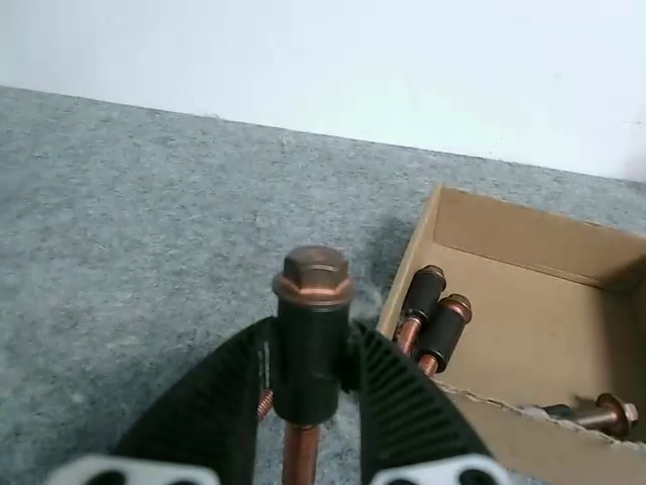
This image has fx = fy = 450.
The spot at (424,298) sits 26.4 cm from the camera.
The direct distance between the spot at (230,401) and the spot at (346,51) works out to 38.1 cm.
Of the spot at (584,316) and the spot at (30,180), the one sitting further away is the spot at (30,180).
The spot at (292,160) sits 41.5 cm from the camera.
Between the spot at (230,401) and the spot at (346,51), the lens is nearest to the spot at (230,401).
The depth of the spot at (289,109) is 45.3 cm.
